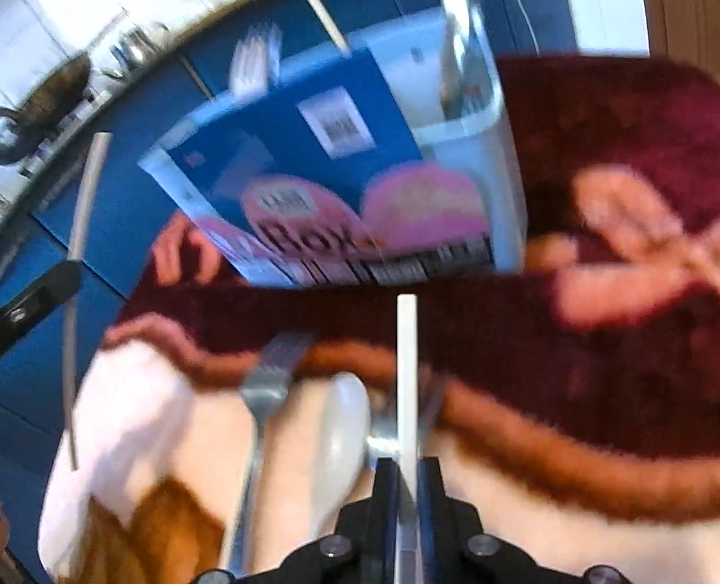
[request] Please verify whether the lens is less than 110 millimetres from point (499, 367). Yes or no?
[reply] no
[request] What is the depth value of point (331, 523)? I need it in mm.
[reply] 142 millimetres
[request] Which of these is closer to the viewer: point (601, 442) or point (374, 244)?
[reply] point (601, 442)
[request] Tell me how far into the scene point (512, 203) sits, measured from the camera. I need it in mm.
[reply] 180 millimetres
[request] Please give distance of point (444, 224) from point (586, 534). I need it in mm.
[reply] 141 millimetres
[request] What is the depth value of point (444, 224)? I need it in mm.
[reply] 176 millimetres
